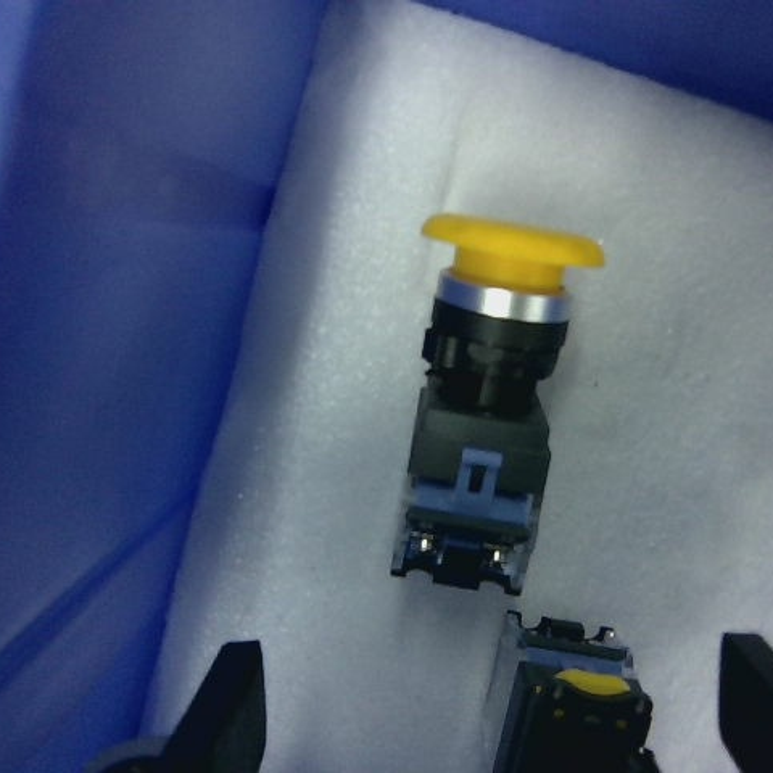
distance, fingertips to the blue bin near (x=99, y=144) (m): 0.122
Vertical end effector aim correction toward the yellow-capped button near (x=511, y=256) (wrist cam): up
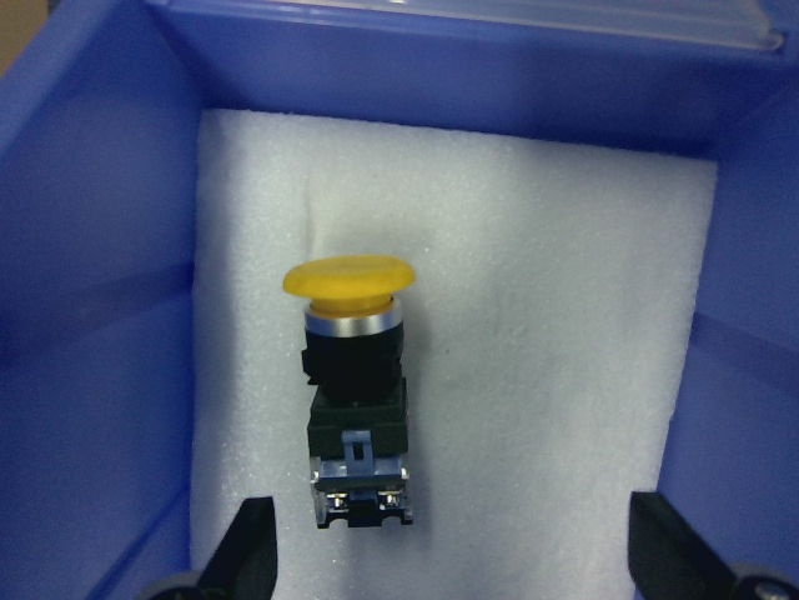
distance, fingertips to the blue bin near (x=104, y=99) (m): 0.137
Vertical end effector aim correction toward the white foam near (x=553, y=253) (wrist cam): up
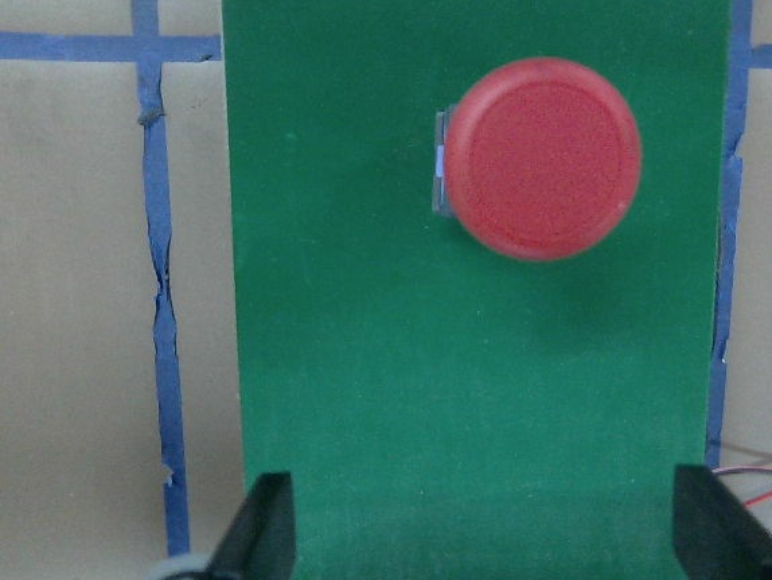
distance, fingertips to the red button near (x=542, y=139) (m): 0.088
